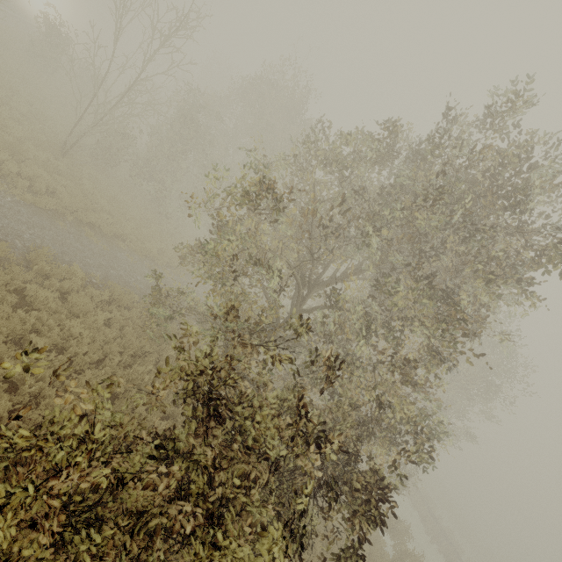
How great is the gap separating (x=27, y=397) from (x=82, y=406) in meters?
5.99

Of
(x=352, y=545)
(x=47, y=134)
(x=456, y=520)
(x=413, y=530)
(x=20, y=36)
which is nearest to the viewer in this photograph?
(x=352, y=545)

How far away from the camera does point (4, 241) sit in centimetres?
776

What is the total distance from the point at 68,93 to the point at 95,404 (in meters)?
26.2

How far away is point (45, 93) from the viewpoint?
647 inches

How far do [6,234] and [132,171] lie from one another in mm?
10417

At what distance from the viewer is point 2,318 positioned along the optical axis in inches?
271

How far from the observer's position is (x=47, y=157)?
1300 cm

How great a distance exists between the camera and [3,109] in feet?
38.6

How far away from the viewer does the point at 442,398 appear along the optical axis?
20.5 meters

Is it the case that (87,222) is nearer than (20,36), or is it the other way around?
(87,222)

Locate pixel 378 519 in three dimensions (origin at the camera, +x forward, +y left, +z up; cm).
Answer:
(497, -173, -422)

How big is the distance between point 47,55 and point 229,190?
72.1 feet

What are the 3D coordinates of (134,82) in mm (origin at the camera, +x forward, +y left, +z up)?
(13312, 6927, 9423)

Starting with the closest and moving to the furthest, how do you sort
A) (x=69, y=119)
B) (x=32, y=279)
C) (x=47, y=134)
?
(x=32, y=279), (x=47, y=134), (x=69, y=119)

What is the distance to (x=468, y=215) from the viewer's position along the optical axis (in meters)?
5.38

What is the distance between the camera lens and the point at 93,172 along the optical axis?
15.3 meters

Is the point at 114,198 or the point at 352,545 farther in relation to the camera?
the point at 114,198

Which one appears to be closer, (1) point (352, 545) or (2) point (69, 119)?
(1) point (352, 545)

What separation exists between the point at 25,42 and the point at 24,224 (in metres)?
20.2

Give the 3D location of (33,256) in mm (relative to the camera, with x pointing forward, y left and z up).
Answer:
(8750, 7697, 752)

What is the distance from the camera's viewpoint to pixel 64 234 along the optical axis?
11000 mm
